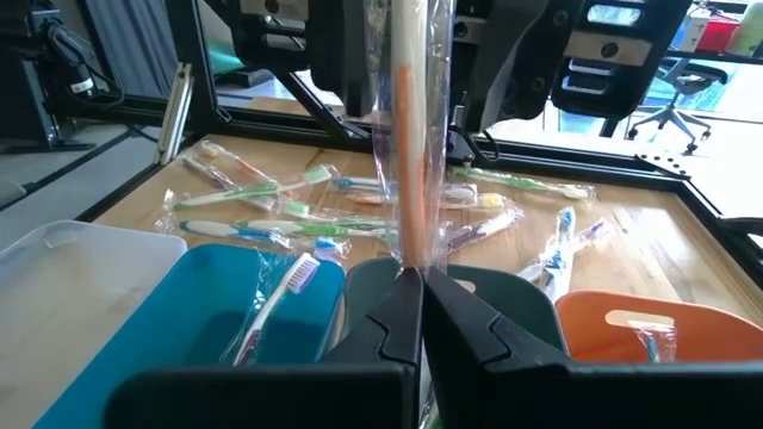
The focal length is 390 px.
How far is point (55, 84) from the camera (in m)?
0.610
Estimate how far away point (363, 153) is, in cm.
59.5
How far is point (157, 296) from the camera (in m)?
0.266
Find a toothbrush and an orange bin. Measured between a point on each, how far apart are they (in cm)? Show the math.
Toothbrush: at (301, 273), depth ≈ 28.4 cm
Orange bin: at (719, 339), depth ≈ 26.5 cm
Gap in the image plane ≈ 29.7 cm
Depth gap = 28.4 - 26.5 = 1.9 cm
Total distance = √(gap in the image plane² + depth gap²) = √(29.7² + 1.9²) = 29.8 cm
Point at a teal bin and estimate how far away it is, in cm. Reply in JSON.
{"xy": [179, 331], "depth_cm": 29.2}
